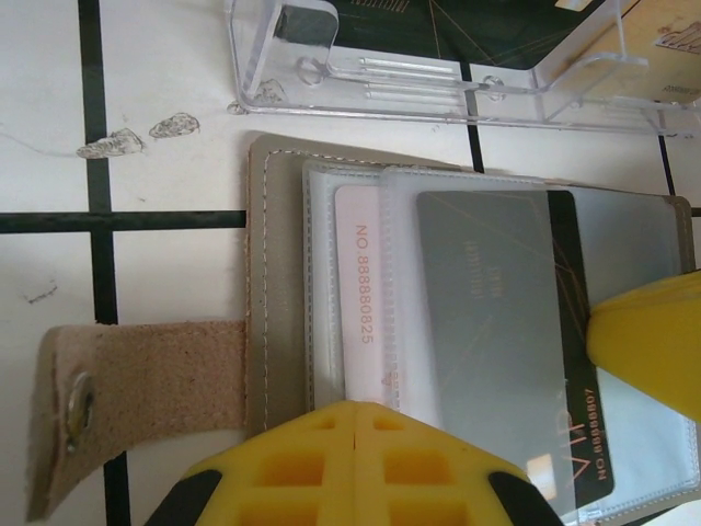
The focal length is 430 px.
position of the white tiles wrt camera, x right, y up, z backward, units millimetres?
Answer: (-39, 31, -93)
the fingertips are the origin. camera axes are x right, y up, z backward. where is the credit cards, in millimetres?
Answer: (32, 26, -16)
